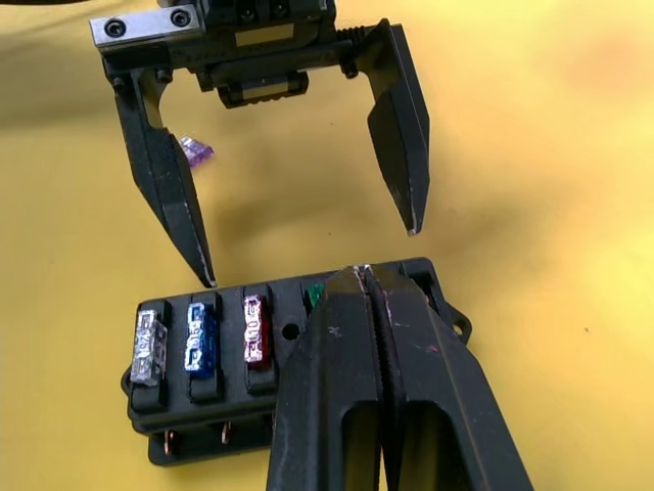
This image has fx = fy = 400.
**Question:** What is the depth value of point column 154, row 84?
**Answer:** 13.9 centimeters

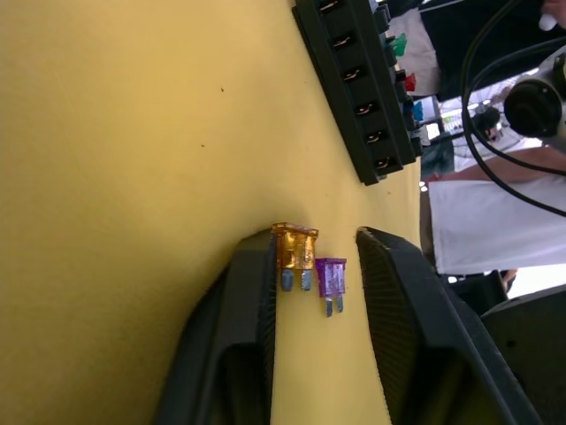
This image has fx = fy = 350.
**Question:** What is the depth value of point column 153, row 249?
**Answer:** 6.6 centimeters

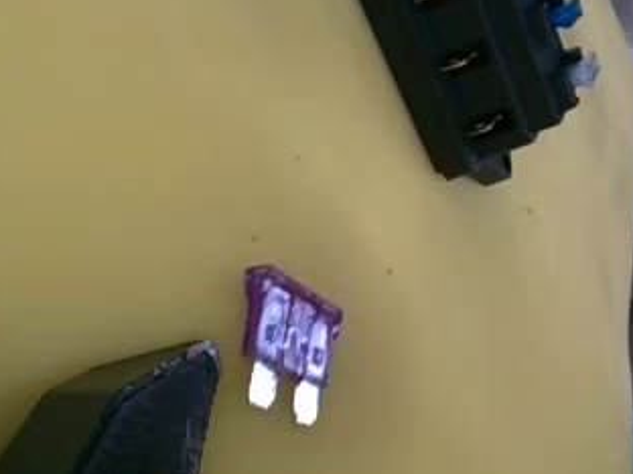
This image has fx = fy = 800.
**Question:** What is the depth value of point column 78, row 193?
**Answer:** 9.4 centimeters

